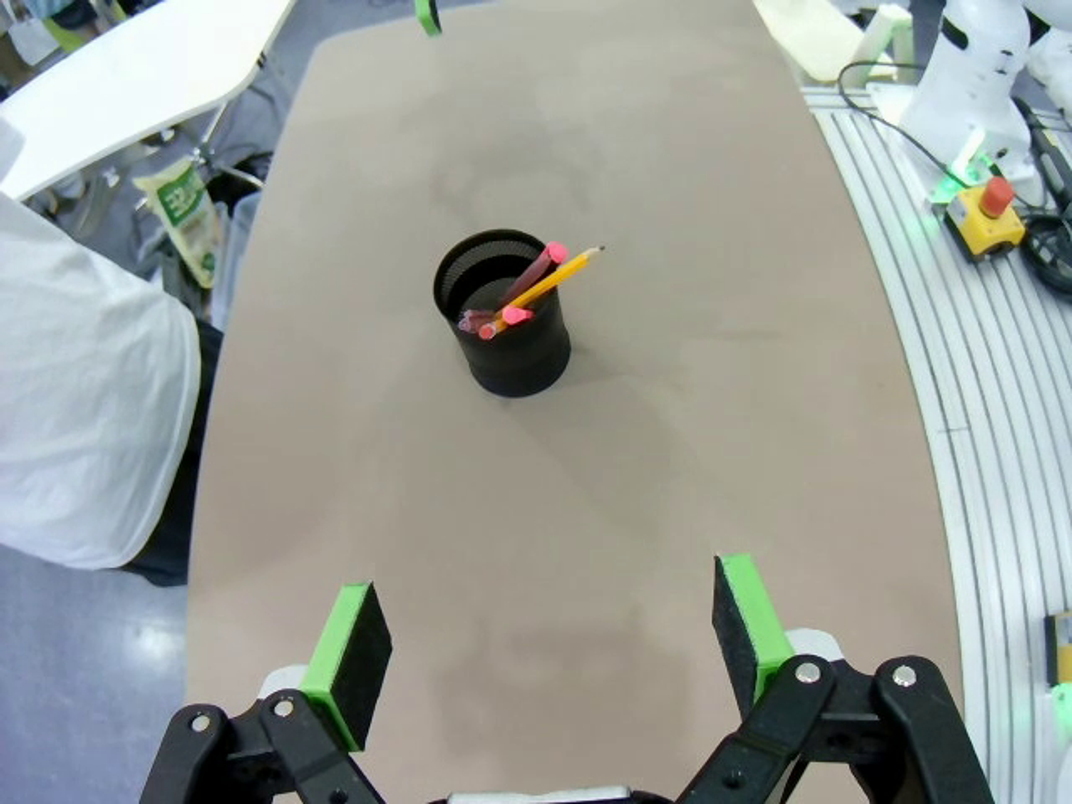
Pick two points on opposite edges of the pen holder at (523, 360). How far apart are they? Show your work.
Actual size ~ 12.4 cm
Opposite edges: (478, 235), (524, 396)
Size in pixels = sqrt((524 - 478)**2 + (396 - 235)**2) = 167 px
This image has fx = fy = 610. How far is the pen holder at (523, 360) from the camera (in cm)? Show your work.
Depth = focal length * actual size / size in pixels = 610 * 12.4 / 167 = 45.3 cm
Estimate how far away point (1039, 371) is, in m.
0.54
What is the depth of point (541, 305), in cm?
37.7
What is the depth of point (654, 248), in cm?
49.8
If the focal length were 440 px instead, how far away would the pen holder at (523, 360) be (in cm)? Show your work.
Depth = focal length * actual size / size in pixels = 440 * 12.4 / 167 = 32.7 cm
